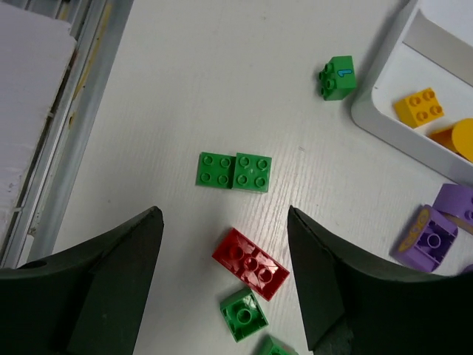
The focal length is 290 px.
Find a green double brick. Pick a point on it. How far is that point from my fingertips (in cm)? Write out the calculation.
Where the fingertips would meet: pixel (224, 214), depth ≈ 14.9 cm
Green double brick: pixel (233, 172), depth ≈ 27.0 cm
Forward = object depth - fingertip depth = 27.0 - 14.9 = 12.1 cm
Right of the fingertips ≈ 0.4 cm
Down from the fingertips ≈ -2.5 cm
Total distance = √(forward² + right² + down²) = √(12.1² + 0.4² + (-2.5)²) = 12.4 cm
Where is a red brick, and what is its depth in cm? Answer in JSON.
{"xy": [251, 264], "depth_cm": 25.4}
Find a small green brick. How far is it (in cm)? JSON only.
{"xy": [243, 313], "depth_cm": 25.3}
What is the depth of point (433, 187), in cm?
29.7
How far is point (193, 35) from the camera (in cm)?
29.4
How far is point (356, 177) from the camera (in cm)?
29.2
